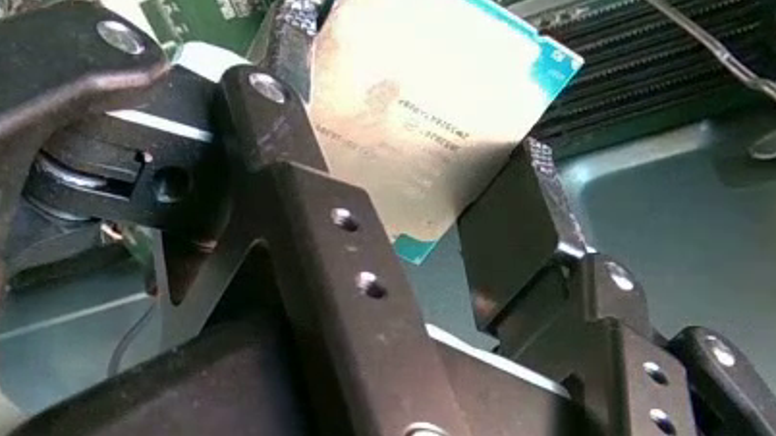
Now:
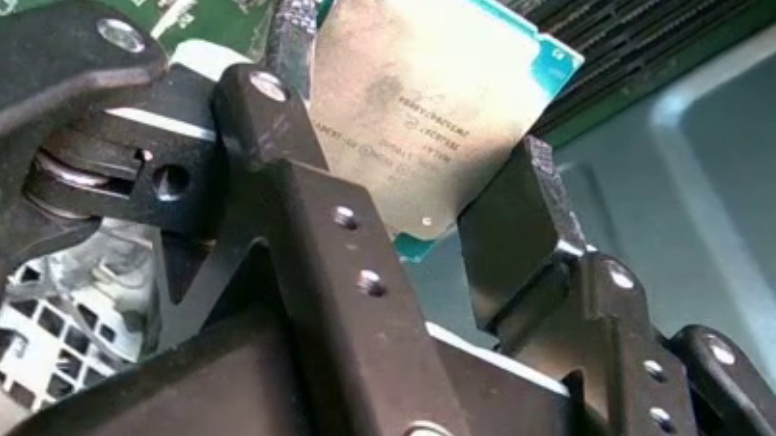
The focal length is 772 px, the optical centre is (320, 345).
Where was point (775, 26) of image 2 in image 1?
[676, 131]
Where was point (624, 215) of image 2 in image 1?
hidden
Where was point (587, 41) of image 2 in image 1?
hidden
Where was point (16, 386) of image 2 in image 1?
out of view
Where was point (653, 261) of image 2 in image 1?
hidden
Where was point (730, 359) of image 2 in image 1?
on the gripper
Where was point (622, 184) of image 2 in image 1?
hidden
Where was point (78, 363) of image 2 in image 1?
out of view
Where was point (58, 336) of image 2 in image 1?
out of view
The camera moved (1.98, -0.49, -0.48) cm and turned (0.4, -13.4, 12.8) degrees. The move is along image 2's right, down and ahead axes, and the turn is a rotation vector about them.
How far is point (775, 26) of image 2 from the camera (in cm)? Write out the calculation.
In image 1: (676, 131)
Lens distortion: small
Corrected for the turn = (676, 131) rotated by (-0.4, 13.4, -12.8) degrees = (855, 1)
Parallax in x = 855 − 775 = 80 px
Pixels from centre = 855 − 320 = 535 px
Depth = (focal length × move right − pixels from centre × move ahead) ÷ parallax = (772 × 1.98 − 535 × (-0.48)) ÷ 80 = (1528.56 − (-256.8)) ÷ 80 = 1785.36 ÷ 80 = 22.3 cm
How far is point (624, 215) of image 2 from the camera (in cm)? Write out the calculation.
In image 1: hidden, so can't triangulate
Estimated depth ≈ 22.2 cm
